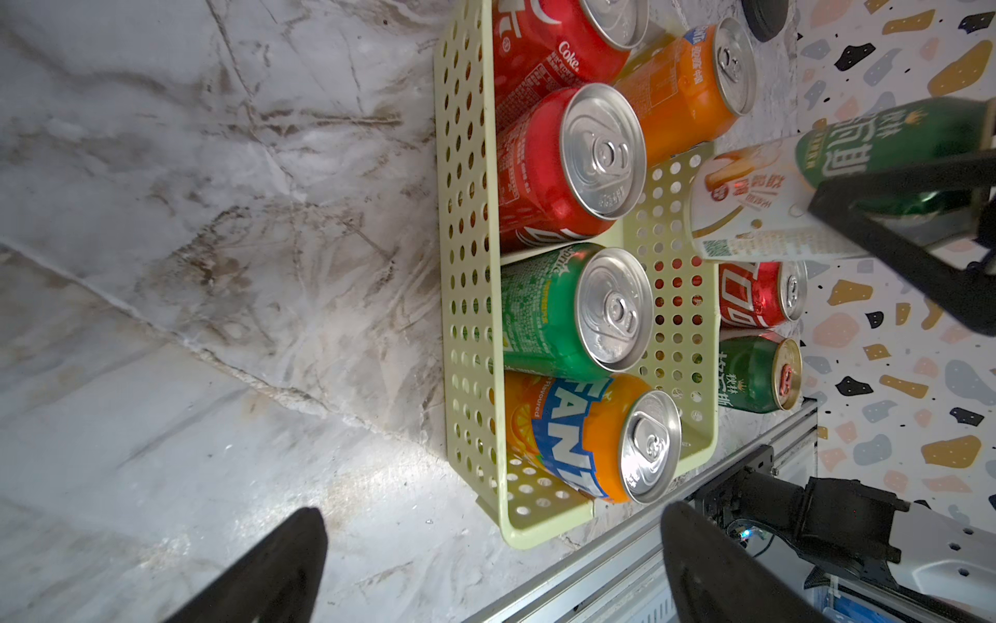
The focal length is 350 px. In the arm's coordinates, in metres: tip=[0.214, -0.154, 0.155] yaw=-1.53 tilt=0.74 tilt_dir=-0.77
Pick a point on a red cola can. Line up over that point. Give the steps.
Red cola can: at (572, 152)
Spot straight below the gripper: (363, 414)
Offset right in the image ≈ 0.057 m
Offset up in the image ≈ 0.119 m
Image right, in the arm's axes = (cos(yaw), sin(yaw)) = (cos(-1.53), sin(-1.53)) = (0.041, -0.999)
Image up, in the arm's axes = (-sin(yaw), cos(yaw)) = (0.999, 0.041)
Move = offset right · image right + offset up · image up = 0.057 · (0.041, -0.999) + 0.119 · (0.999, 0.041) = (0.121, -0.052) m
New position = tip + move = (0.214, -0.154) + (0.121, -0.052) = (0.335, -0.206) m
Length of the move = √(0.121² + (-0.052)²) = 0.132 m
Lined up before moving (within 0.02 m)? 0.132 ≥ 0.02, so no
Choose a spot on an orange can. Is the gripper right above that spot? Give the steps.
Orange can: at (690, 92)
Spot straight below the gripper: (363, 414)
Offset right in the image ≈ 0.156 m
Offset up in the image ≈ 0.179 m
Image right, in the arm's axes = (cos(yaw), sin(yaw)) = (cos(-1.53), sin(-1.53)) = (0.041, -0.999)
Image up, in the arm's axes = (-sin(yaw), cos(yaw)) = (0.999, 0.041)
Move = offset right · image right + offset up · image up = 0.156 · (0.041, -0.999) + 0.179 · (0.999, 0.041) = (0.185, -0.149) m
New position = tip + move = (0.214, -0.154) + (0.185, -0.149) = (0.399, -0.303) m
Length of the move = √(0.185² + (-0.149)²) = 0.238 m
Lined up (within 0.02 m)? 0.238 ≥ 0.02, so no
